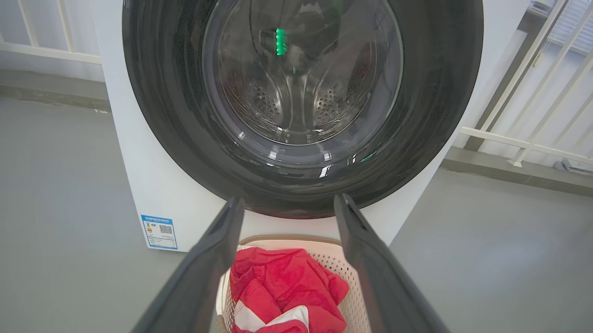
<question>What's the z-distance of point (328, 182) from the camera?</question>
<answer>Close to 38.5 cm.</answer>
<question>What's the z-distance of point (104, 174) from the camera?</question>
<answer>Close to 69.3 cm.</answer>
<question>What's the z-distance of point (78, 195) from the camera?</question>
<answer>Close to 60.5 cm.</answer>
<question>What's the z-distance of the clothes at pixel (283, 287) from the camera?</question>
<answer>Close to 42.1 cm.</answer>
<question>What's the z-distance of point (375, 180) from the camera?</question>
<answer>Close to 38.0 cm.</answer>
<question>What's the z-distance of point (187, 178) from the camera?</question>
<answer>Close to 40.4 cm.</answer>
